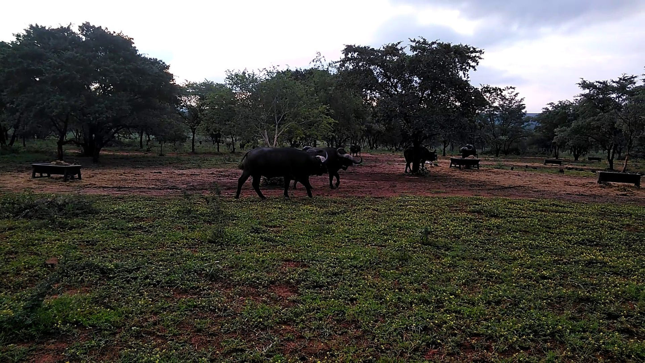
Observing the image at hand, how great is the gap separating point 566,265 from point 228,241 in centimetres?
570

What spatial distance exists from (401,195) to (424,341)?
30.4 feet

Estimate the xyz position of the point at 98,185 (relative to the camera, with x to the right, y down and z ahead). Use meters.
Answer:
(-8.45, 0.15, 13.30)

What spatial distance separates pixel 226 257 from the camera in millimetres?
5570

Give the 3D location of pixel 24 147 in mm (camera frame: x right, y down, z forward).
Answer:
(-28249, -3219, 33375)

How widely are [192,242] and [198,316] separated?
8.71 ft

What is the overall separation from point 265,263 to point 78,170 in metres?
13.1

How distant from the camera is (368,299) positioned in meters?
4.32

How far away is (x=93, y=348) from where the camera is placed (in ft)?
10.7

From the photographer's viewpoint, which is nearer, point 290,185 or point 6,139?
point 290,185

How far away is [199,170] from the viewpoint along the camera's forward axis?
67.5 feet

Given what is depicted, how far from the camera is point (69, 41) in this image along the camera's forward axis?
78.3ft

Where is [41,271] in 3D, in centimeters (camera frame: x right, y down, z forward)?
(-379, 121, 475)

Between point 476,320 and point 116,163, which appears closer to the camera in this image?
point 476,320

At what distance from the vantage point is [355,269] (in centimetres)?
526

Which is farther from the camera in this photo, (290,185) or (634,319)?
(290,185)

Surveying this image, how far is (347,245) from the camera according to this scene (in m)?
6.39

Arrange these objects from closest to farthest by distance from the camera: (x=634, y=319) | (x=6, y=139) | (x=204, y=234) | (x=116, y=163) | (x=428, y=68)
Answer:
(x=634, y=319) → (x=204, y=234) → (x=428, y=68) → (x=116, y=163) → (x=6, y=139)

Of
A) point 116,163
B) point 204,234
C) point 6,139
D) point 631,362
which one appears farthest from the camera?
point 6,139

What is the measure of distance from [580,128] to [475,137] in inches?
846

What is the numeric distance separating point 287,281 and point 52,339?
2.56 m

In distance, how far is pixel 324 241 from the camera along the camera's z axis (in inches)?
259

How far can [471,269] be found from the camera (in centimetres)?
546
